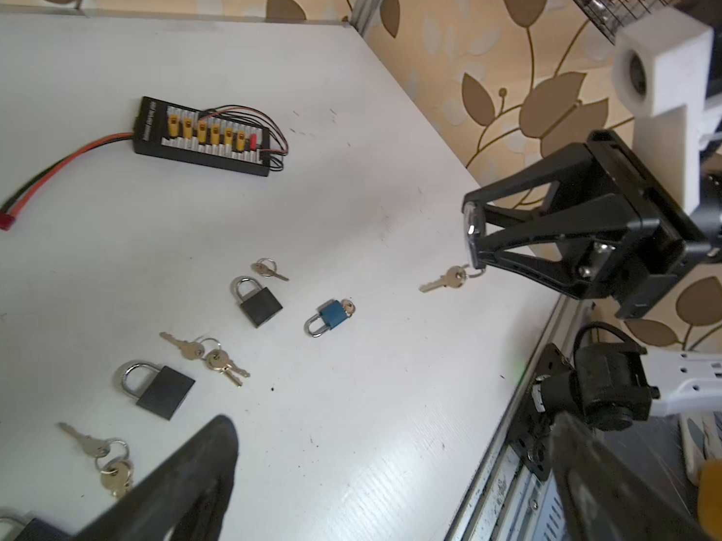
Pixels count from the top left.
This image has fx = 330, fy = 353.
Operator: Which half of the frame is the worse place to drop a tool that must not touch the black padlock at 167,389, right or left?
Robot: Left
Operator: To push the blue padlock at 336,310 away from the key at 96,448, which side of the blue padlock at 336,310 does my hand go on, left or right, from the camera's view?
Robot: Left
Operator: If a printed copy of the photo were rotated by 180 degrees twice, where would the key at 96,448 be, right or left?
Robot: Left
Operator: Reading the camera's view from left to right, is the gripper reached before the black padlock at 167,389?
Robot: No
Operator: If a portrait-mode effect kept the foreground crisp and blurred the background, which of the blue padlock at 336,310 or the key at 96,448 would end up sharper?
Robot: The key
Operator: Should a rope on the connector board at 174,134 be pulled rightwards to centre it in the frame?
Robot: Yes
